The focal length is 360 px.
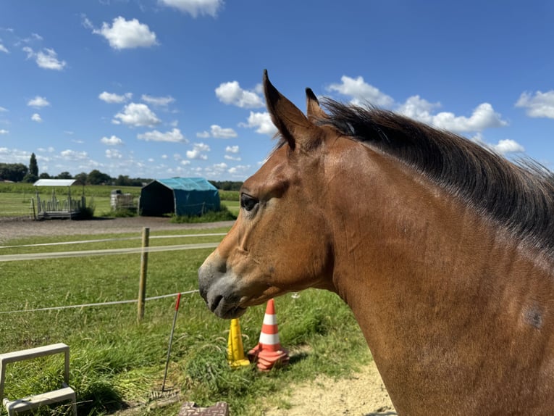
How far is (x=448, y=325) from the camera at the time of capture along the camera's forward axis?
4.13ft

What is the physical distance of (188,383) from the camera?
4.29m

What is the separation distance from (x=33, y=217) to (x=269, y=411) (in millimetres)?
29653

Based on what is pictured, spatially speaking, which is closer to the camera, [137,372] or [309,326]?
[137,372]

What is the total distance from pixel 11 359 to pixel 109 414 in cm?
111

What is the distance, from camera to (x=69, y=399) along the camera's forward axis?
3.57 metres

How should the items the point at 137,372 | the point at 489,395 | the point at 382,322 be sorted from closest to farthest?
1. the point at 489,395
2. the point at 382,322
3. the point at 137,372

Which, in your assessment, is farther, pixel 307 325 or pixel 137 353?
pixel 307 325

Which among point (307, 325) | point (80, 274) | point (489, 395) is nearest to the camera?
point (489, 395)

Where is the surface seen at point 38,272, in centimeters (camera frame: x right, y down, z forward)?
(-695, 187, 1050)

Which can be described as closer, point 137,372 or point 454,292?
point 454,292

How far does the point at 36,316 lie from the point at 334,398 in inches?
215

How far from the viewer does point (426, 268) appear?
1318mm

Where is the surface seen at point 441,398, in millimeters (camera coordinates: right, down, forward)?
(574, 666, 1254)

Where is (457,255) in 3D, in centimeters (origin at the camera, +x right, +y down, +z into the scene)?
(65, 17, 129)

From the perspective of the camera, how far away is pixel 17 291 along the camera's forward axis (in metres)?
7.97

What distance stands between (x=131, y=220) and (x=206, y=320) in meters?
24.7

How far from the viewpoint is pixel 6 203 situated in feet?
135

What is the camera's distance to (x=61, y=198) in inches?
1342

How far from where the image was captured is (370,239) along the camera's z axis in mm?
1430

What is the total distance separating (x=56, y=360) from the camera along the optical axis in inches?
160

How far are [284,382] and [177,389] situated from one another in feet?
4.21

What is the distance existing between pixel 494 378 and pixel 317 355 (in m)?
4.19
